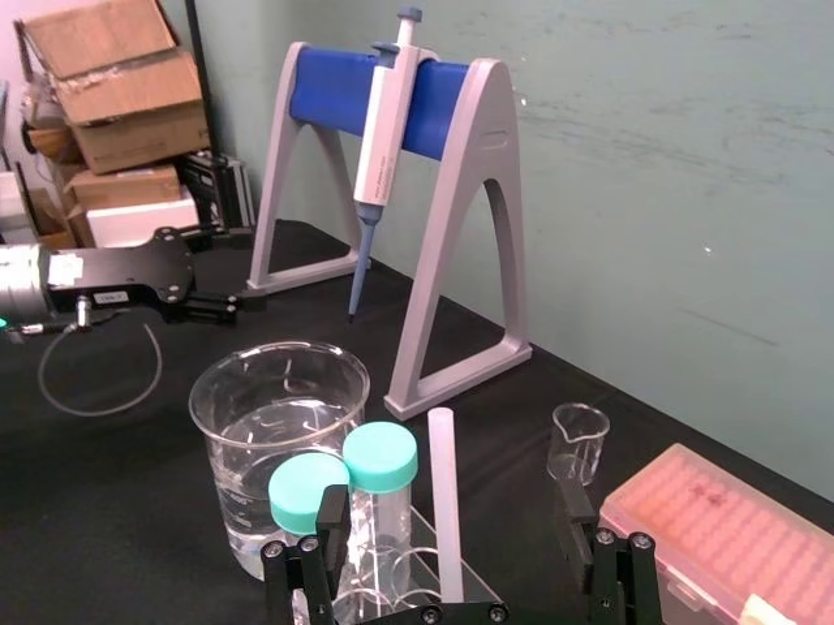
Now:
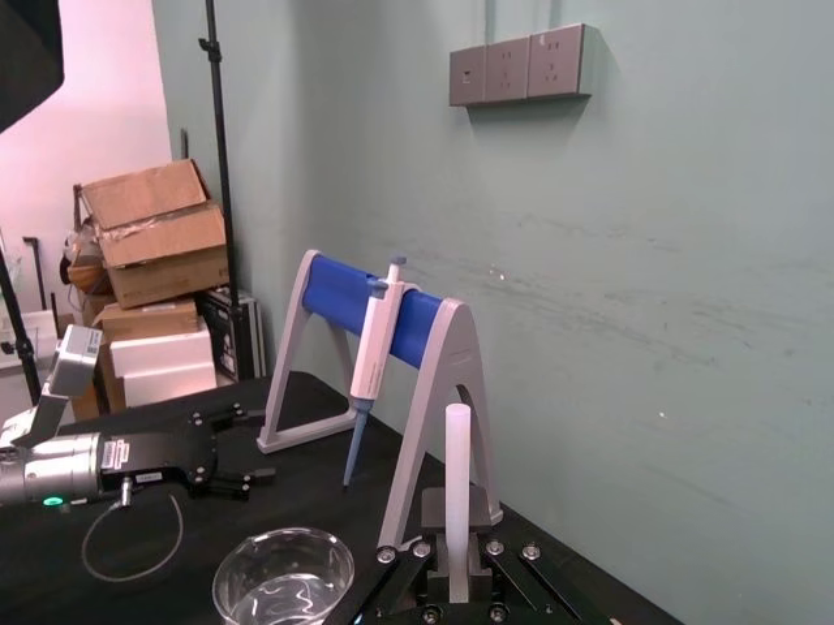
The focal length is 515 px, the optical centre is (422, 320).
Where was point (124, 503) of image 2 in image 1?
[81, 323]
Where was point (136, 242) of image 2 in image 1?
[99, 95]
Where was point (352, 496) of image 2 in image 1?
[358, 333]
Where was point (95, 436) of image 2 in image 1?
[35, 247]
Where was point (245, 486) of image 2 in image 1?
[230, 307]
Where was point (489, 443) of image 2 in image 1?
[521, 263]
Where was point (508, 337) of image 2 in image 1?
[529, 176]
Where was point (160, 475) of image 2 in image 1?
[126, 296]
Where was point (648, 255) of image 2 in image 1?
[713, 50]
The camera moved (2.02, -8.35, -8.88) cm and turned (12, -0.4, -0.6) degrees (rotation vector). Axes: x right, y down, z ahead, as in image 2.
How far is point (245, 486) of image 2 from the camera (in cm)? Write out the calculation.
In image 1: (230, 307)
Lens distortion: small
Without the rotation = (230, 307) rotated by (-12, 0.4, 0.6) degrees = (231, 414)
Disparity in y = 414 - 486 = -72 px
Pixels from centre = 414 - 320 = 94 px
Depth = (focal length * move down - pixels from centre * move ahead) / disparity = (515 * (-8.35) - 94 * (-8.88)) / (-72) = (-4300.25 - (-834.72)) / (-72) = -3465.53 / (-72) = 48.1 cm
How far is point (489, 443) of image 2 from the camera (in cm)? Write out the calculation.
In image 1: (521, 263)
Lens distortion: small
Without the rotation = (521, 263) rotated by (-12, 0.4, 0.6) degrees = (525, 372)
Disparity in y = 372 - 443 = -71 px
Pixels from centre = 372 - 320 = 52 px
Depth = (focal length * move down - pixels from centre * move ahead) / disparity = (515 * (-8.35) - 52 * (-8.88)) / (-71) = (-4300.25 - (-461.76)) / (-71) = -3838.49 / (-71) = 54.1 cm
